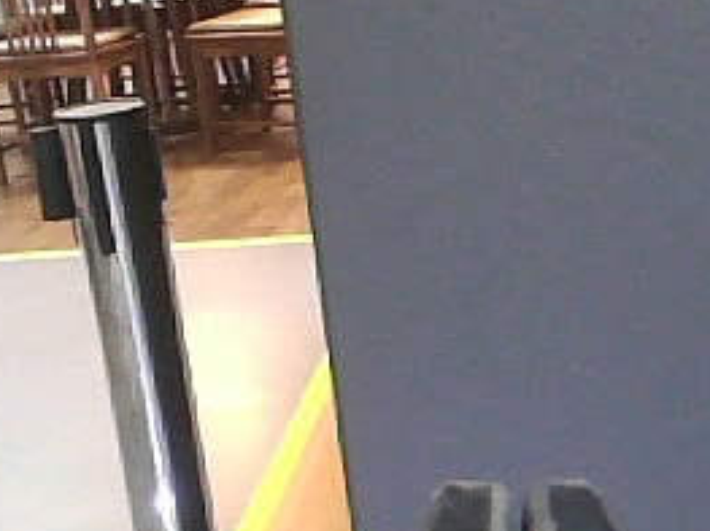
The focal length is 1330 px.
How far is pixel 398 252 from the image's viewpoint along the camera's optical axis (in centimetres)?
51.6

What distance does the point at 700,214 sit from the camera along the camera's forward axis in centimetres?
48.5

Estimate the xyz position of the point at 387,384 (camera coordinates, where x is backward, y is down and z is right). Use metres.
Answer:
(-0.525, 0.046, 0.013)

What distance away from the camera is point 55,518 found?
226.0cm

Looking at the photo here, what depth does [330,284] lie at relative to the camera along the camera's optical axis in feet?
1.70

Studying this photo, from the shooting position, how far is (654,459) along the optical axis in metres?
0.52

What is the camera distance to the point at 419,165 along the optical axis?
1.664 ft

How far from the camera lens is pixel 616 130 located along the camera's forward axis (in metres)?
0.48

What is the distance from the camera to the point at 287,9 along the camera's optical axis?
49.9 centimetres

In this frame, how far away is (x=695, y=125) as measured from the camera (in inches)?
18.74

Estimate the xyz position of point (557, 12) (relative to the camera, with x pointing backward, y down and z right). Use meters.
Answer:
(-0.476, -0.091, 0.072)
